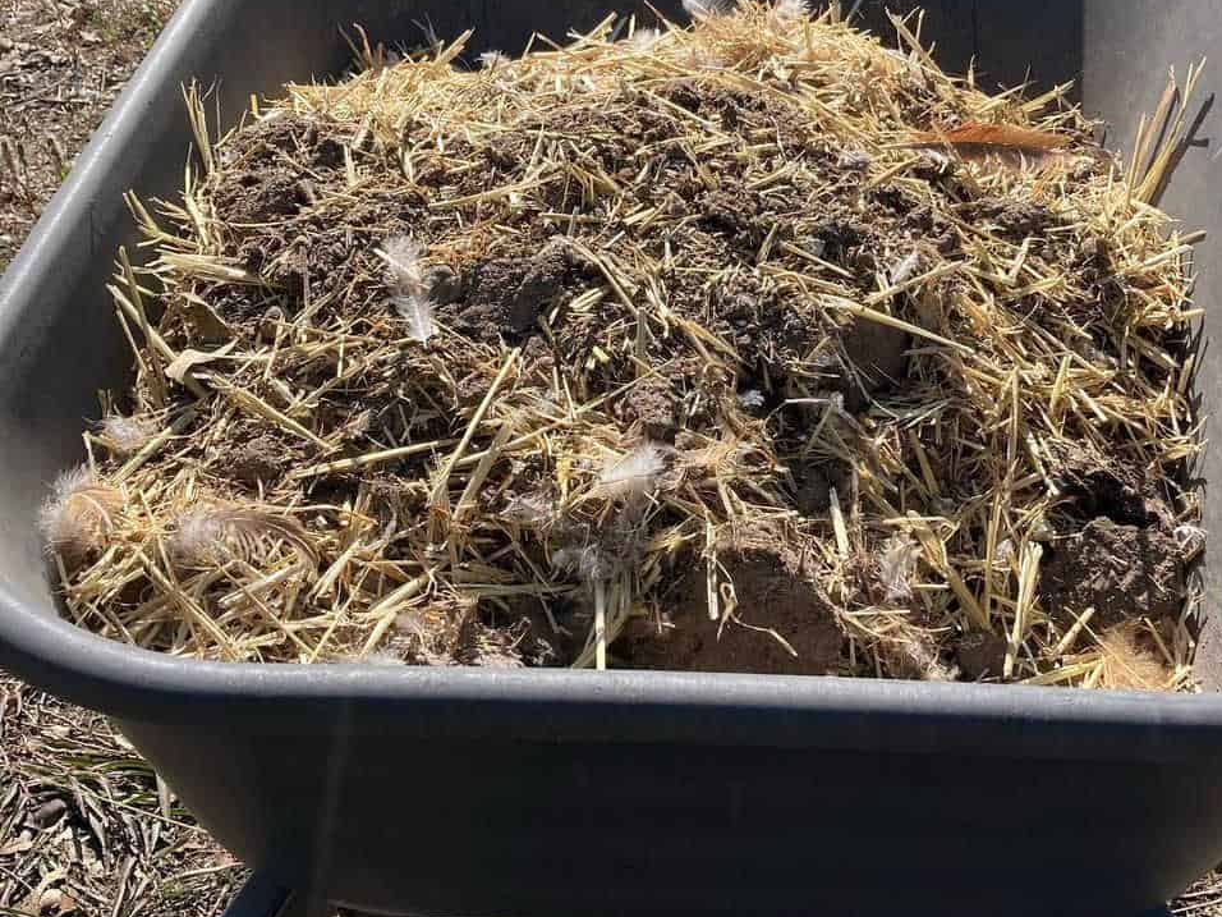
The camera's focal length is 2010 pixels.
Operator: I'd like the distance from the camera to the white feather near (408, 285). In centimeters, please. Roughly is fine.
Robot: Its depth is about 107 cm.
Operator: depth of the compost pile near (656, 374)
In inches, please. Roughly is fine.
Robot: Maybe 40 in.
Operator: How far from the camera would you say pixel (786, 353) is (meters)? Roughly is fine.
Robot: Its depth is about 1.05 m.
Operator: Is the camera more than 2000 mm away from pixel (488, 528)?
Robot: No
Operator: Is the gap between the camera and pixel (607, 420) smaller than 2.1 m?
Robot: Yes
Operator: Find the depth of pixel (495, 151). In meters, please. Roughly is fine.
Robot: Pixel (495, 151) sits about 1.15 m away.
